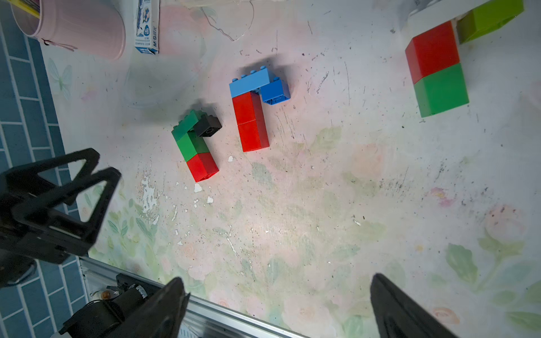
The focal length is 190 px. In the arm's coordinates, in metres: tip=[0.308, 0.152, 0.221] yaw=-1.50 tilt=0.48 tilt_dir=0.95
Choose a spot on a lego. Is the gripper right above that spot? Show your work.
Lego: at (431, 51)
Spot straight below the gripper: (326, 188)
Gap right in the image ≈ 0.100 m
Gap up in the image ≈ 0.150 m
Image right, in the arm's axes = (cos(yaw), sin(yaw)) = (cos(-1.50), sin(-1.50)) = (0.071, -0.997)
Image up, in the arm's axes = (-sin(yaw), cos(yaw)) = (0.997, 0.071)
Move = gap right × image right + gap up × image up = 0.100 × (0.071, -0.997) + 0.150 × (0.997, 0.071) = (0.157, -0.089) m
New position = tip + move = (0.308, 0.152) + (0.157, -0.089) = (0.465, 0.063) m
Distance to move = √(0.157² + (-0.089)²) = 0.180 m
Lined up (within 0.02 m)? 0.180 ≥ 0.02, so no
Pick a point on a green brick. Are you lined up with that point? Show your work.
Green brick: at (440, 89)
Spot straight below the gripper: (326, 188)
Gap right in the image ≈ 0.112 m
Gap up in the image ≈ 0.114 m
Image right, in the arm's axes = (cos(yaw), sin(yaw)) = (cos(-1.50), sin(-1.50)) = (0.071, -0.997)
Image up, in the arm's axes = (-sin(yaw), cos(yaw)) = (0.997, 0.071)
Move = gap right × image right + gap up × image up = 0.112 × (0.071, -0.997) + 0.114 × (0.997, 0.071) = (0.122, -0.104) m
New position = tip + move = (0.308, 0.152) + (0.122, -0.104) = (0.430, 0.048) m
Distance to move = √(0.122² + (-0.104)²) = 0.160 m
Lined up (within 0.02 m)? 0.160 ≥ 0.02, so no
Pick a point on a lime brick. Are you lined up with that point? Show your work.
Lime brick: at (485, 19)
Spot straight below the gripper: (326, 188)
Gap right in the image ≈ 0.137 m
Gap up in the image ≈ 0.170 m
Image right, in the arm's axes = (cos(yaw), sin(yaw)) = (cos(-1.50), sin(-1.50)) = (0.071, -0.997)
Image up, in the arm's axes = (-sin(yaw), cos(yaw)) = (0.997, 0.071)
Move = gap right × image right + gap up × image up = 0.137 × (0.071, -0.997) + 0.170 × (0.997, 0.071) = (0.179, -0.125) m
New position = tip + move = (0.308, 0.152) + (0.179, -0.125) = (0.487, 0.027) m
Distance to move = √(0.179² + (-0.125)²) = 0.218 m
Lined up (within 0.02 m)? 0.218 ≥ 0.02, so no
